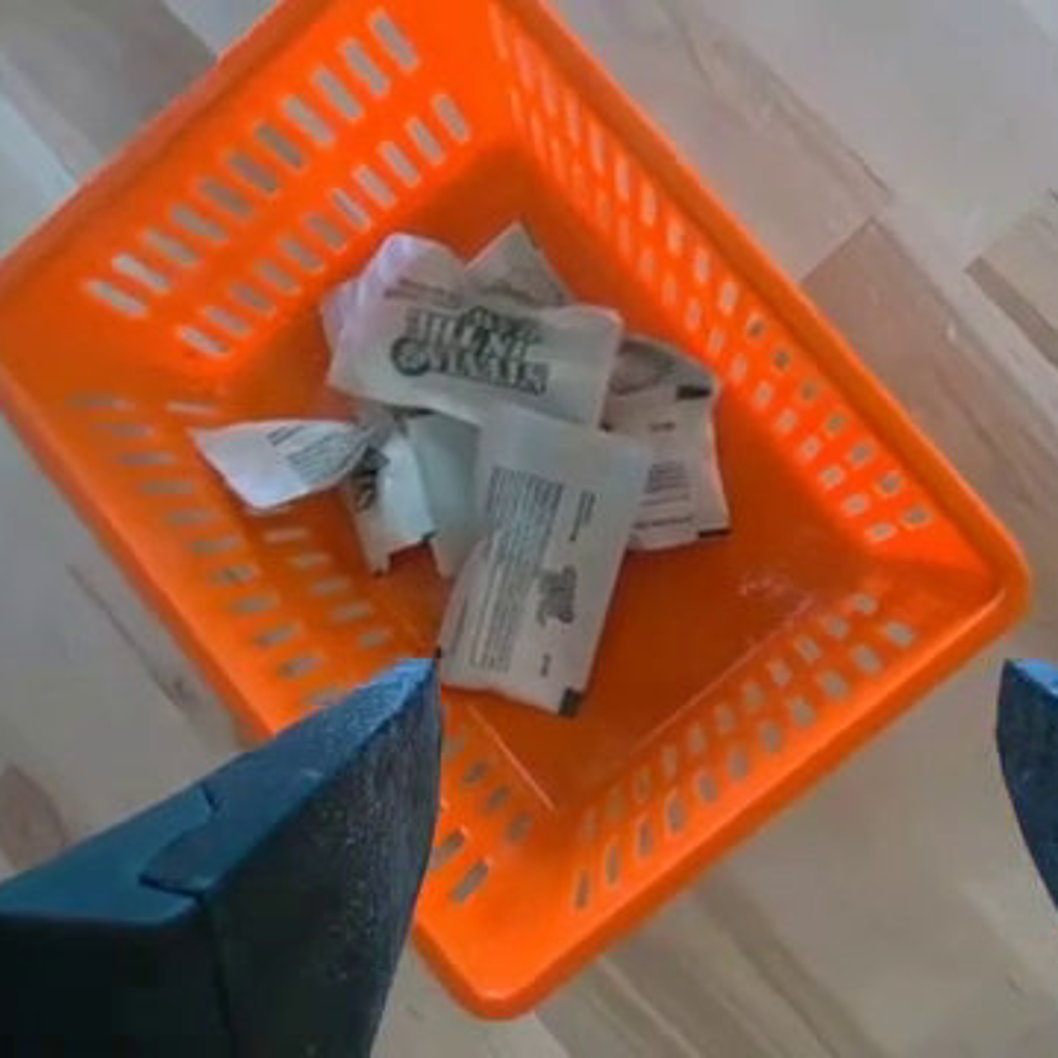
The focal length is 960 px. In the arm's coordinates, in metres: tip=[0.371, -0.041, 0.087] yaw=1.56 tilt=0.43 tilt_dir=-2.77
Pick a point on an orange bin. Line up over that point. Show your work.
Orange bin: at (924, 559)
Where the gripper would land: (770, 639)
Gap right in the image ≈ 0.028 m
Gap up in the image ≈ 0.016 m
Image right, in the arm's axes = (cos(yaw), sin(yaw)) = (cos(1.56), sin(1.56)) = (0.011, 1.000)
Image up, in the arm's axes = (-sin(yaw), cos(yaw)) = (-1.000, 0.011)
Move = gap right × image right + gap up × image up = 0.028 × (0.011, 1.000) + 0.016 × (-1.000, 0.011) = (-0.016, 0.028) m
Goal = tip + move = (0.371, -0.041) + (-0.016, 0.028) = (0.355, -0.013) m
Distance to move = √((-0.016)² + 0.028²) = 0.032 m
Lined up to begin with (within 0.02 m)? 0.032 ≥ 0.02, so no
